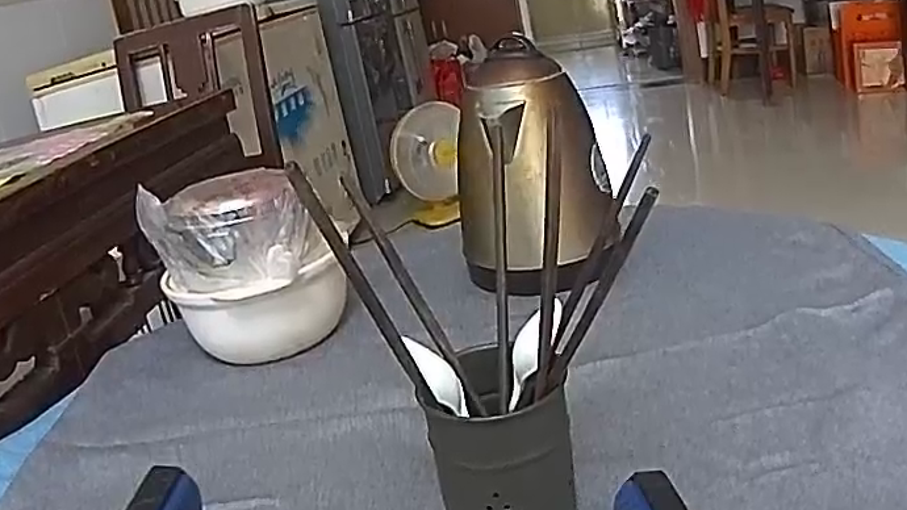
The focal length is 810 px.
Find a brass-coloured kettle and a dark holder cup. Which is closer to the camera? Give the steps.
Brass-coloured kettle: pixel (521, 71), depth ≈ 71.3 cm
Dark holder cup: pixel (506, 475), depth ≈ 39.9 cm
Depths: 39.9 < 71.3
Answer: dark holder cup
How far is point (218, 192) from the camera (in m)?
0.71
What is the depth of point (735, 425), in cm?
49.0
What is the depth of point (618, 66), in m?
4.75
